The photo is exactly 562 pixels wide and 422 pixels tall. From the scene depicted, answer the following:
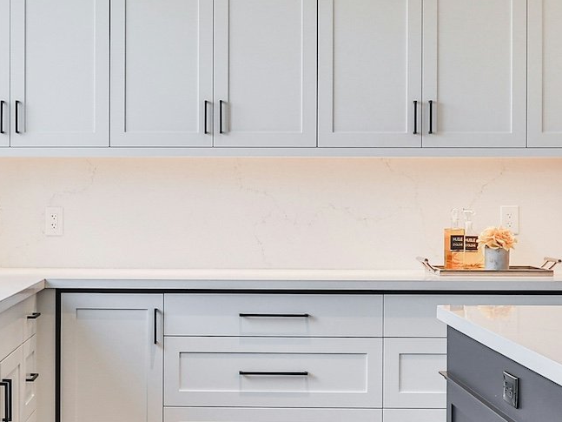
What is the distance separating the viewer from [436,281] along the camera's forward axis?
11.9 ft

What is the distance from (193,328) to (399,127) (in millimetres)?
1075

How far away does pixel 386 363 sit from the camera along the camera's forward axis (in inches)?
143

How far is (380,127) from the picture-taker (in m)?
3.80

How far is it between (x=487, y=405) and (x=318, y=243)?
1904 mm

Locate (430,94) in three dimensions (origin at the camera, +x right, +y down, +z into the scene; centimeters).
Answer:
(56, -44, 380)

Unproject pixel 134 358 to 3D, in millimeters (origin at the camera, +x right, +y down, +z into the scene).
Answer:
(-524, 519, 3563)

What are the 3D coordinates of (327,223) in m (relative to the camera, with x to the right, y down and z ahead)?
(0.18, 0.05, 4.14)

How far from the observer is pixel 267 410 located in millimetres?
3614

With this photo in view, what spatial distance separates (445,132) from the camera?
382 cm

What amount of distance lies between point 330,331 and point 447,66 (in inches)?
42.8

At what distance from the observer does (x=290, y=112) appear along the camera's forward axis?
378 cm

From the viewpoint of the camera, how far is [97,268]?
407cm

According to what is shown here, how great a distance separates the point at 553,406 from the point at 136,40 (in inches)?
92.2

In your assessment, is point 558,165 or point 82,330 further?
point 558,165

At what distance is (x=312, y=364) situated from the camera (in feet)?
11.9

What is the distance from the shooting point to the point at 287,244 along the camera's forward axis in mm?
4145

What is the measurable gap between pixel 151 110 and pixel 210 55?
305 mm

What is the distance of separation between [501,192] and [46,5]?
1.97 meters
